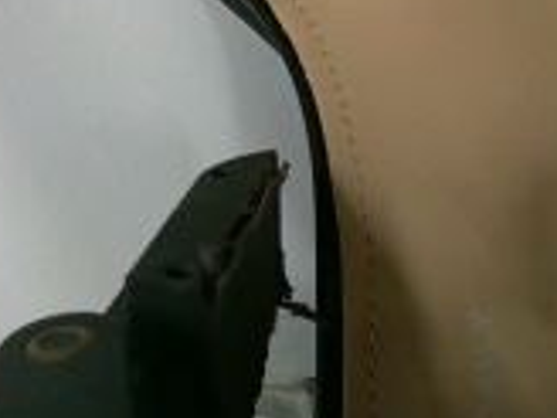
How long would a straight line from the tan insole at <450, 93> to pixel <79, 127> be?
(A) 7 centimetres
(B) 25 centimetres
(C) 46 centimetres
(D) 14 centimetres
A
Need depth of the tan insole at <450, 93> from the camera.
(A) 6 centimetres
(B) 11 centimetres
B
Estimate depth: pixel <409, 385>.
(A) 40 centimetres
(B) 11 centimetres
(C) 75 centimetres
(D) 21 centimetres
B
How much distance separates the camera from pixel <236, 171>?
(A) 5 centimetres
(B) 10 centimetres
B
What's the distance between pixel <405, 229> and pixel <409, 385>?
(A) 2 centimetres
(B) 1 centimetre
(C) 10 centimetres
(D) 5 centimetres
A
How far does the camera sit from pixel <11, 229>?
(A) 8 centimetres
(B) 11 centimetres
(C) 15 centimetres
C
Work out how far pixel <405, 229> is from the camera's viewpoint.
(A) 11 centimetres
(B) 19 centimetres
A
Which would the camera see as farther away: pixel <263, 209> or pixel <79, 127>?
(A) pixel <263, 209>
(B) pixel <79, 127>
B
